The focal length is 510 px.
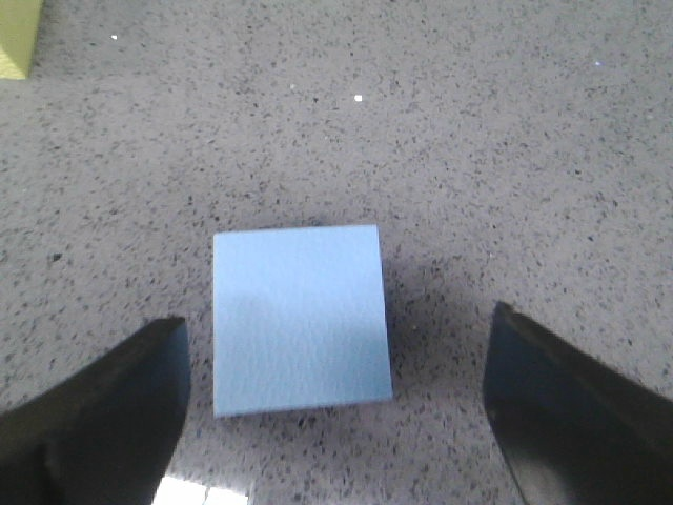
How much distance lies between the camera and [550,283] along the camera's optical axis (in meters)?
0.26

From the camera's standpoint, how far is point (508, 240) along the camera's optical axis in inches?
10.29

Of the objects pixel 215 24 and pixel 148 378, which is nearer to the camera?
pixel 148 378

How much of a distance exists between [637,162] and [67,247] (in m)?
0.29

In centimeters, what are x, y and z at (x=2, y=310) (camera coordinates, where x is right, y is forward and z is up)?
(-14.7, 22.9, -3.6)

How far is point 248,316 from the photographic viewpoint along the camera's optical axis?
0.582 feet

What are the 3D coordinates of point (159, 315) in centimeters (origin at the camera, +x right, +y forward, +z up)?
(-8.0, 23.4, -3.9)

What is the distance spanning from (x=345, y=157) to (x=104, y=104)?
0.409 ft

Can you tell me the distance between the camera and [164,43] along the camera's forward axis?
276mm

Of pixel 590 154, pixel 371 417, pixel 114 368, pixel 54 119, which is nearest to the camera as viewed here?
pixel 114 368

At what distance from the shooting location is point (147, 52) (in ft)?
0.90

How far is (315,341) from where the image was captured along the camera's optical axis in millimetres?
177

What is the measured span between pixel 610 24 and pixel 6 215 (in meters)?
0.34

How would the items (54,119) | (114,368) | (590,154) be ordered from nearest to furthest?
(114,368) < (54,119) < (590,154)

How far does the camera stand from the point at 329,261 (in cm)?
18.6

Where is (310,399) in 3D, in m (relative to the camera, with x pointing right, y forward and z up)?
(-0.009, 0.171, -0.056)

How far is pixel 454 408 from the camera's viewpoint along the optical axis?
0.23m

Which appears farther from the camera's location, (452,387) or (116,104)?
(116,104)

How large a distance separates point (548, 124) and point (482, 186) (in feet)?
0.18

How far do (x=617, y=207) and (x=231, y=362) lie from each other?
215 millimetres

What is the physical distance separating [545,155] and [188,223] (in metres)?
0.19

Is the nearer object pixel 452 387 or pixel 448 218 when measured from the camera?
pixel 452 387

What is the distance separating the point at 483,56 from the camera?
29.3cm
